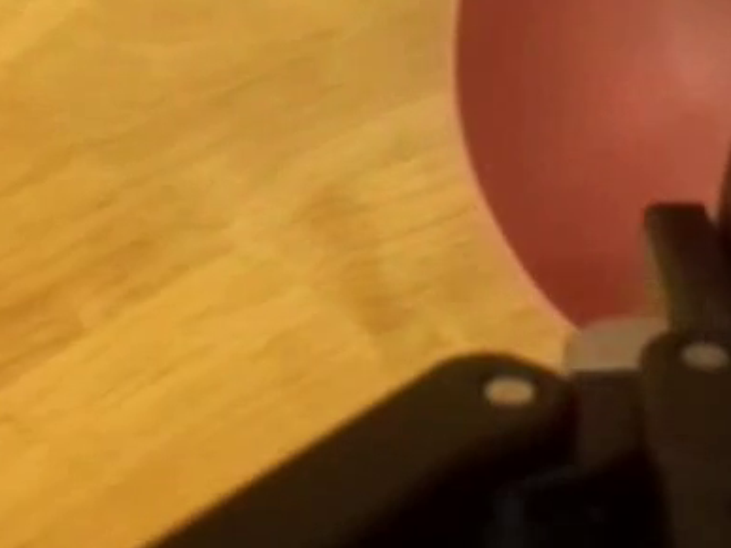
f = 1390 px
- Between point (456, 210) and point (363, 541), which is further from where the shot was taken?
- point (456, 210)
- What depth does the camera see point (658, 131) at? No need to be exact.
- 0.33m
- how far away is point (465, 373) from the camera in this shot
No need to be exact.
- 0.12m
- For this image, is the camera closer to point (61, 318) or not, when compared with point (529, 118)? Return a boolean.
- false
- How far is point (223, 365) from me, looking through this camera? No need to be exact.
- 0.42m
